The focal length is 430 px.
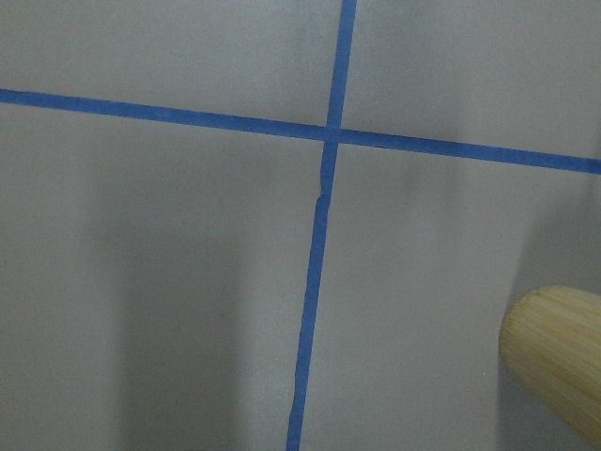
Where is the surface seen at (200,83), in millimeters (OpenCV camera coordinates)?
(-71, -99, 306)

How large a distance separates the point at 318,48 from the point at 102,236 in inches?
8.04

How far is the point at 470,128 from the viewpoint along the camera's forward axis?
31.0cm

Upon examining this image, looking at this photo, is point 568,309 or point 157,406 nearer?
point 568,309

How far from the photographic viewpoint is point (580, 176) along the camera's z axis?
0.313 m

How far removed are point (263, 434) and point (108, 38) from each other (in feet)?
1.007

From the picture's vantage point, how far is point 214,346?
12.54 inches

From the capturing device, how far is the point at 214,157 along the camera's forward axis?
0.310 m

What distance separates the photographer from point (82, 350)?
31.8cm

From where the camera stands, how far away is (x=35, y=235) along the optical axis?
1.024ft

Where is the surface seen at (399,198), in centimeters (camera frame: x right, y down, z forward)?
(7.0, -1.8, 31.3)

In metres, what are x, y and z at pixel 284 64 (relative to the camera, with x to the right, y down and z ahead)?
(-0.012, -0.113, 0.306)

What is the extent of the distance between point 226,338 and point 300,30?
0.227 m

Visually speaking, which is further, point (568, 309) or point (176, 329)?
point (176, 329)

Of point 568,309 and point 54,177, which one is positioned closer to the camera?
point 568,309

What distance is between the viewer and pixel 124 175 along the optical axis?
310mm

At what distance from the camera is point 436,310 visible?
31.8 centimetres

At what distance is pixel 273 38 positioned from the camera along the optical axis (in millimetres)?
305

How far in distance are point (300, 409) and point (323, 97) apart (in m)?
0.228

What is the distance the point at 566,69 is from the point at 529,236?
0.122m

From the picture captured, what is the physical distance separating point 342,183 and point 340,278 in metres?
0.069
